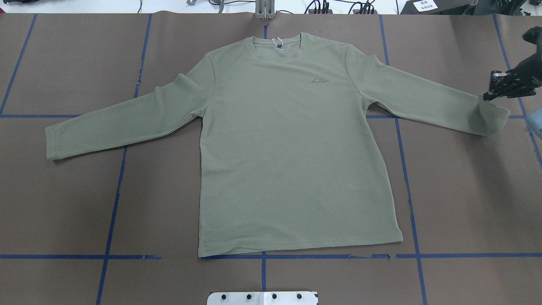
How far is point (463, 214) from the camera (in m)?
0.80
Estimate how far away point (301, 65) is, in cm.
96.9
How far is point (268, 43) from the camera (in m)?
0.99
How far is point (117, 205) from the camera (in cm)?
79.7
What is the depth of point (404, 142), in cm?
87.4
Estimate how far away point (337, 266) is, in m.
0.76
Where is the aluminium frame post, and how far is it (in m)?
(264, 9), 0.987 m
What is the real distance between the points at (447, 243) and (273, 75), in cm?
69.0
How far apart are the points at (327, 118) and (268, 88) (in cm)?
20.6
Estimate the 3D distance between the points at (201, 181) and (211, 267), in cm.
22.7
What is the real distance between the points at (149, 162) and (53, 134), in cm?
30.0
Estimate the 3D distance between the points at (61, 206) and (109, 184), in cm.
12.9
